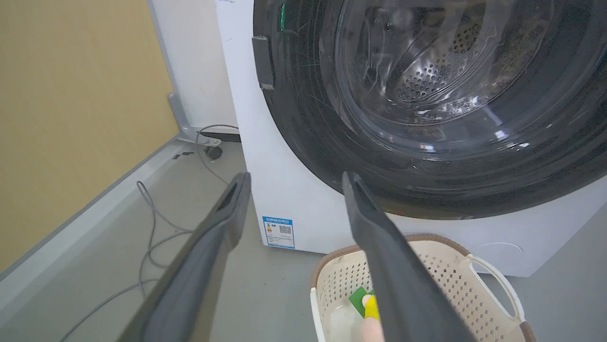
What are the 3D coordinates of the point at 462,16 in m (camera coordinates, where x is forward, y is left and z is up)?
(0.280, -0.204, 0.189)

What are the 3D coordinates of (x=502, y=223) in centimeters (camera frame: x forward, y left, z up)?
(40.0, -36.1, -10.3)

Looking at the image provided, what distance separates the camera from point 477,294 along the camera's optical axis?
37.9cm

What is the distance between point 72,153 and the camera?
24.39 inches

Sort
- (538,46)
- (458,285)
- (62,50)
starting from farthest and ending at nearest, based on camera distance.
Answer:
(62,50)
(458,285)
(538,46)

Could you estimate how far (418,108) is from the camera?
0.357 metres

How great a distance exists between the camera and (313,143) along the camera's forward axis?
1.141 feet

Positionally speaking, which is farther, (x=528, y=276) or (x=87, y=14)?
(x=87, y=14)

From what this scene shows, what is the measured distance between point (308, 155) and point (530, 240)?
1.487 ft

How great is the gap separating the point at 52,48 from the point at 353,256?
0.856 m

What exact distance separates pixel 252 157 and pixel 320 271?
0.761 feet

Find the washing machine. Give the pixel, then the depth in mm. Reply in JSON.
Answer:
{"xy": [285, 200], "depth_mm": 470}

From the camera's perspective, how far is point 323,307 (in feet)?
1.429

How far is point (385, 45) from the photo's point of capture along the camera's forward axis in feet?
1.032

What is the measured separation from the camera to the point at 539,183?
0.982 ft

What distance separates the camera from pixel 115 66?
0.697 metres

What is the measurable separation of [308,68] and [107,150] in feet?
2.474

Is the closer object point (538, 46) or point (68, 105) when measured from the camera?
point (538, 46)
